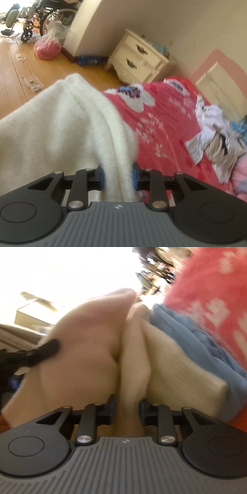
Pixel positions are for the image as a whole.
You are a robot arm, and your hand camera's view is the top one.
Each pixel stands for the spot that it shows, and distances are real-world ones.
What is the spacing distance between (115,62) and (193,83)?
0.833 meters

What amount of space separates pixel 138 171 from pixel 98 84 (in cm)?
129.1

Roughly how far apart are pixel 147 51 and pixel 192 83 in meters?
0.531

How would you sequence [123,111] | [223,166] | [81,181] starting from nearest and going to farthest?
1. [81,181]
2. [123,111]
3. [223,166]

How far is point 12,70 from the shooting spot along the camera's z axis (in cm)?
87.8

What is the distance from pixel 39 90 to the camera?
0.912m

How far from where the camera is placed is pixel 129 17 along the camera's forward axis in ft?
3.974

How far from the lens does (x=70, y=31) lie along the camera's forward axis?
119.0 cm

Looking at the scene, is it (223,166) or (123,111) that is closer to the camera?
(123,111)

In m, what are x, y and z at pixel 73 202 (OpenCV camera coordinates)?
(-0.025, 0.039, 0.061)

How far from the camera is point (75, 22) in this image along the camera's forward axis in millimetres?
1145

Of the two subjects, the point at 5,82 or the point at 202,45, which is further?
the point at 202,45

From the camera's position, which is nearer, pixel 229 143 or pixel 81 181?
pixel 81 181

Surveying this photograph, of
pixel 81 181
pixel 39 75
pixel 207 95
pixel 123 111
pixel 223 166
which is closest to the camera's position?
pixel 81 181

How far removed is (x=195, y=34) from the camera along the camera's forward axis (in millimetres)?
1153

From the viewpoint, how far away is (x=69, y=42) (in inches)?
49.79

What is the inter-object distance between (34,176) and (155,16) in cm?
183.4

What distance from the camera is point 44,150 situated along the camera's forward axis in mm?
171

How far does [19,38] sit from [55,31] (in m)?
0.567

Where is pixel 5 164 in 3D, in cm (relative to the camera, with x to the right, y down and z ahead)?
(-15.8, 5.3, 13.8)

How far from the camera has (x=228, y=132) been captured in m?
0.676

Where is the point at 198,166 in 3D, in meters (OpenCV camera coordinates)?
(0.315, 0.174, 0.521)

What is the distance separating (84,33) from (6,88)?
841mm
